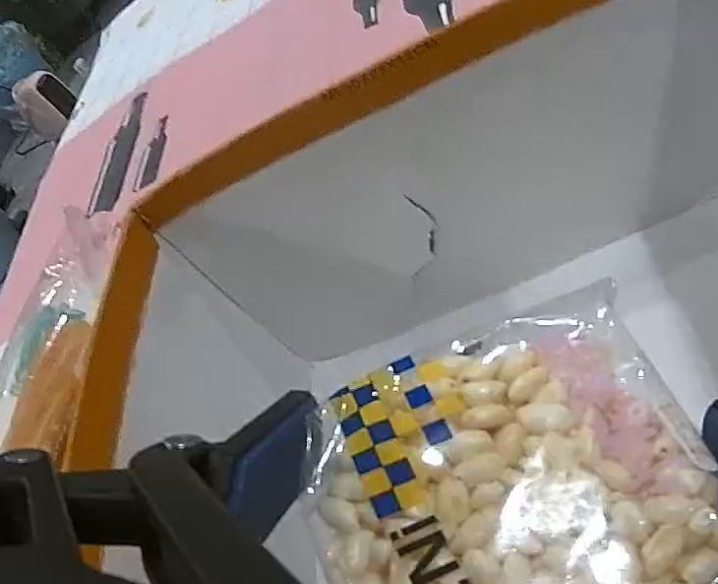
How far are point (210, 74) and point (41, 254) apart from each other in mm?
210

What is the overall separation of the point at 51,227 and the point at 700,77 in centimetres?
56.8

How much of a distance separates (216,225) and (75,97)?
2402 millimetres

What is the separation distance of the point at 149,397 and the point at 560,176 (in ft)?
0.472

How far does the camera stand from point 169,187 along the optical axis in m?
0.225

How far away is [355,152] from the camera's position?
0.216 metres

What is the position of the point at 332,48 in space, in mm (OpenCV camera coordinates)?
(-22, -168, 498)

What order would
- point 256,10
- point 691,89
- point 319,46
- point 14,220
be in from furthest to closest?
point 14,220, point 256,10, point 319,46, point 691,89

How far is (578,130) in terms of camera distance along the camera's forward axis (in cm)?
21.2

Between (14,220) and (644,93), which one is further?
(14,220)

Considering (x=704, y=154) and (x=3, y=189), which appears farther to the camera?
(x=3, y=189)

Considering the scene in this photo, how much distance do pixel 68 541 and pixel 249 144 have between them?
15.7cm

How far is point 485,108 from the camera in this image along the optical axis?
0.676ft

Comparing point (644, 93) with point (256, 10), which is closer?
point (644, 93)

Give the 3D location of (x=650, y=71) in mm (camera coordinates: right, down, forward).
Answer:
(83, -64, 195)

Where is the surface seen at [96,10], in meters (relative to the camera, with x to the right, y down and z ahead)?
(-1.272, -1.250, 3.109)

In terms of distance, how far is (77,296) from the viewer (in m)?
0.493

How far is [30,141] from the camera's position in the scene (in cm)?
245.3

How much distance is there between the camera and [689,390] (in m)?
0.210

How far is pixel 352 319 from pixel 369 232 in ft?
0.120

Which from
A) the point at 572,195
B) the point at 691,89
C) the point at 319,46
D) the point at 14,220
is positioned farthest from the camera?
the point at 14,220

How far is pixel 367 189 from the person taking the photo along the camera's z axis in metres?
0.226

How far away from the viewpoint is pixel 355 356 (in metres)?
0.266
